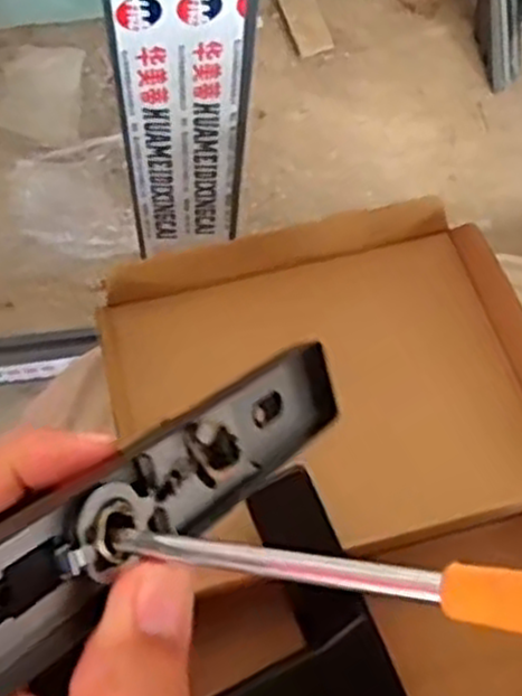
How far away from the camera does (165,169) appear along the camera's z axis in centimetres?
54.2

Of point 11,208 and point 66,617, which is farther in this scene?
point 11,208

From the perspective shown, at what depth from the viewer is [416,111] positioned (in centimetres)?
107.0

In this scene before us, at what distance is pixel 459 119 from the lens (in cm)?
106.7

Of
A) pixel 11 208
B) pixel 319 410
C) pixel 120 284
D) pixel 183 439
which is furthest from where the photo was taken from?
pixel 11 208

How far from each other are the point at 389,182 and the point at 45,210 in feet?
1.372

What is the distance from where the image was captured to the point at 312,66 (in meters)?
1.073

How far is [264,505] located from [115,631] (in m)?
0.164

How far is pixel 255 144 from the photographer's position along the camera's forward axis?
3.369 ft

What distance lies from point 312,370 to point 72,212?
0.745 m

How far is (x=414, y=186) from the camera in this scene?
1.026m

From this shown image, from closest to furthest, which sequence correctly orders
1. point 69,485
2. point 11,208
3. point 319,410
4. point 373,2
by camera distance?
point 69,485 → point 319,410 → point 11,208 → point 373,2

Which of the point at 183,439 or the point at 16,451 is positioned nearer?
the point at 16,451

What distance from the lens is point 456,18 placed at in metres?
1.110

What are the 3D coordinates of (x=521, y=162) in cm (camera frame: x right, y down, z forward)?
(33.4, -23.8, 107.4)

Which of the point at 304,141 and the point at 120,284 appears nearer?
the point at 120,284

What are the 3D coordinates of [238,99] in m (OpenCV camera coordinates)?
(-0.013, -0.145, 0.480)

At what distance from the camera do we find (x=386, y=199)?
101.9cm

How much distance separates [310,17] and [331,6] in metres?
0.037

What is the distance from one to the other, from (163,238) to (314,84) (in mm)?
522

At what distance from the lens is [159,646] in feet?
0.660

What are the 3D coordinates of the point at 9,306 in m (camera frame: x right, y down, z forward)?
(-0.289, -0.048, 0.960)

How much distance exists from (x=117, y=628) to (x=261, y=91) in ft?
3.049
